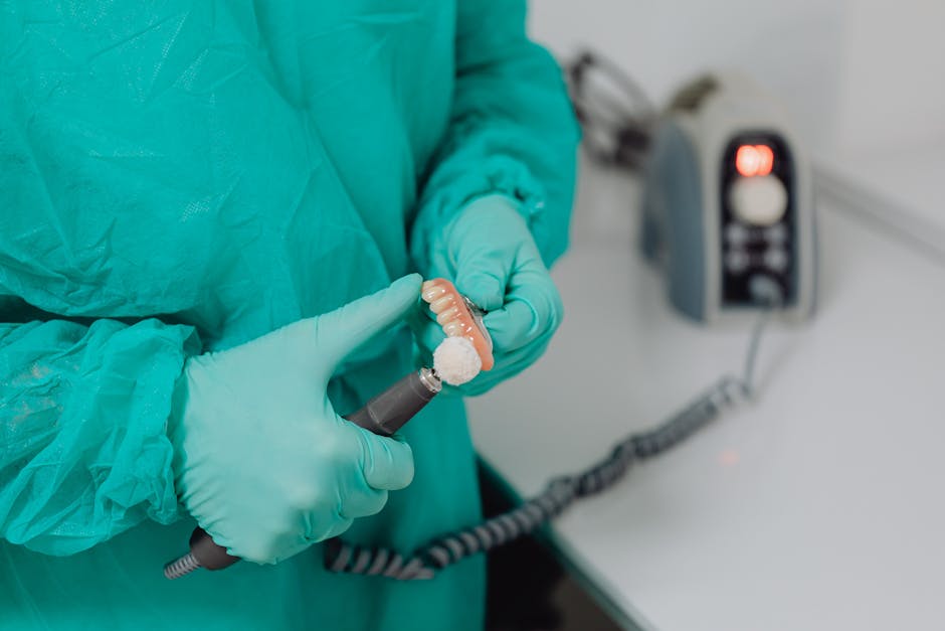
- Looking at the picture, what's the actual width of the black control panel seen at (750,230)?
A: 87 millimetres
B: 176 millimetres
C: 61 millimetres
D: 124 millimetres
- C
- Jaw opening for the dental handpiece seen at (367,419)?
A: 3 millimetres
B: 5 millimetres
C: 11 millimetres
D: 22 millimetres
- D
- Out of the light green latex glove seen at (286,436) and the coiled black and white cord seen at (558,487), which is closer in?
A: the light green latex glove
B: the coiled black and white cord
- A
